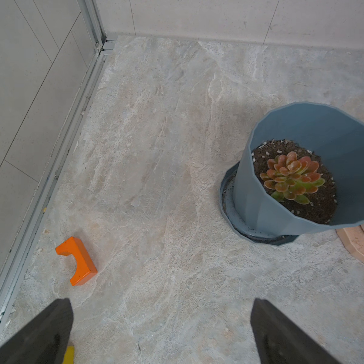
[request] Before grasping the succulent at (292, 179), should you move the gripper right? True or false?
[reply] True
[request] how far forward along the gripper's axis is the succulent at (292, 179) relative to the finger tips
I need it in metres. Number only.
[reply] 0.153
